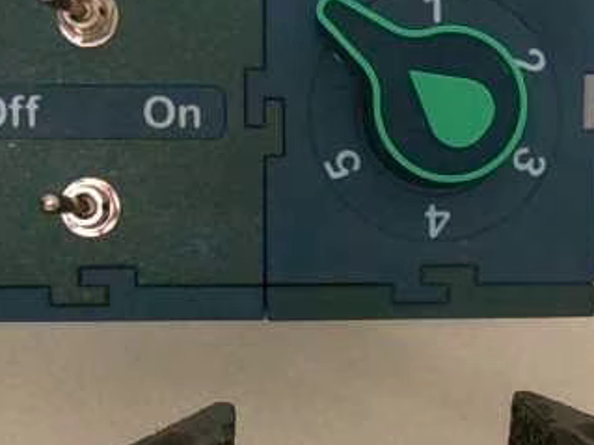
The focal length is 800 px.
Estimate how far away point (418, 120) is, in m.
0.22
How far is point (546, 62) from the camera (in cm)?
22.5
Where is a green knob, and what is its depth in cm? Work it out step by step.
Location: (444, 105)
Endpoints: (395, 165), (432, 26)
Size in pixels = sqrt((432 - 395)^2 + (165 - 26)^2) = 144 px
Physical size: about 3.9 cm
Distance = focal length * physical size / size in pixels = 800 * 3.9 / 144 = 21.7 cm
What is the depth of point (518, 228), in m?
0.23
